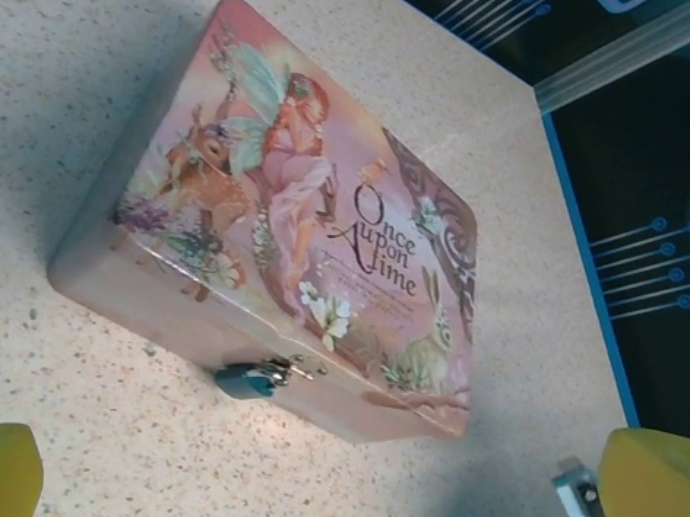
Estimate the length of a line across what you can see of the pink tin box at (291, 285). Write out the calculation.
Physical span ~ 19.5 cm
Edge pixels: (229, 390), (384, 128)
Span in pixels = sqrt((384 - 229)**2 + (390 - 128)**2) = 304 px
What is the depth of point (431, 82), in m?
0.650
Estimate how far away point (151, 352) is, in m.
0.313
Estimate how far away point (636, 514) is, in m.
0.083
